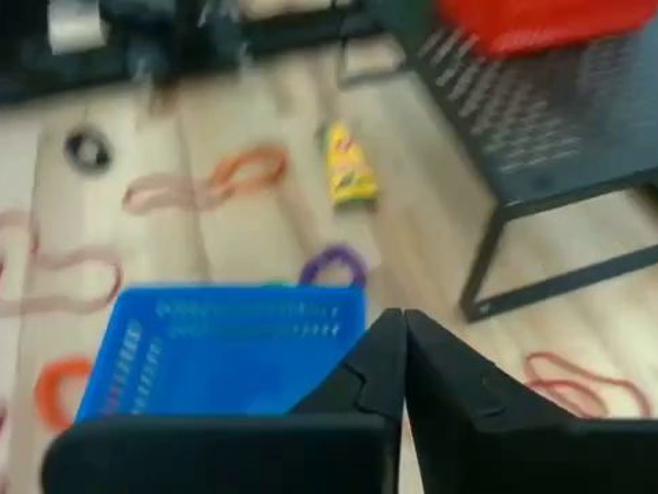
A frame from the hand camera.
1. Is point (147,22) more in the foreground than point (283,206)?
no
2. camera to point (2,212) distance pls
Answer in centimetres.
40.8cm
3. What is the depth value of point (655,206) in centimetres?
37.2cm
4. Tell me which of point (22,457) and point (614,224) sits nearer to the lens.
point (22,457)
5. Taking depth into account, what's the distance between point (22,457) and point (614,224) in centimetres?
46.7cm
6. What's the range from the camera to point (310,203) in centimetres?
39.5cm
